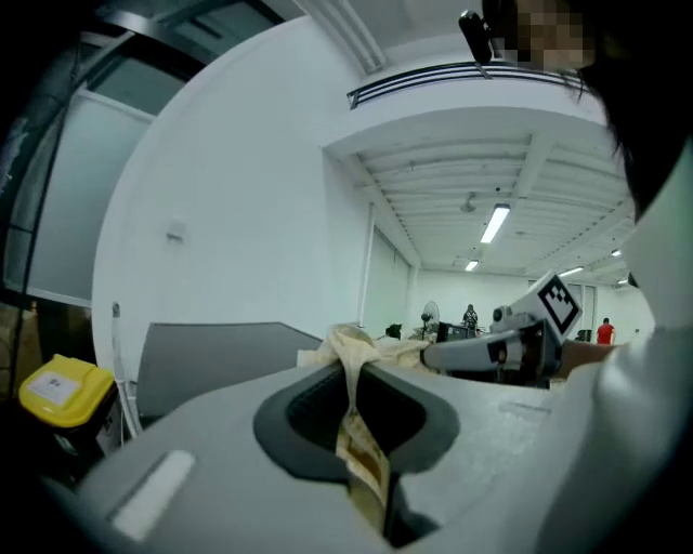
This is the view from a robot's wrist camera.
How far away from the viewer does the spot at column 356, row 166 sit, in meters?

1.626 m

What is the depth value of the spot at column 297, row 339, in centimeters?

58.6 cm

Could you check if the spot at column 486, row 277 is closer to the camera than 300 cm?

No

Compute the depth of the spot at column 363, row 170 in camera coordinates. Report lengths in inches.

68.2 in

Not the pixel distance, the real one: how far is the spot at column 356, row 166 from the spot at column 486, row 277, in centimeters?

519.2 cm

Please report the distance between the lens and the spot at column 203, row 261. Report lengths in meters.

0.674 m

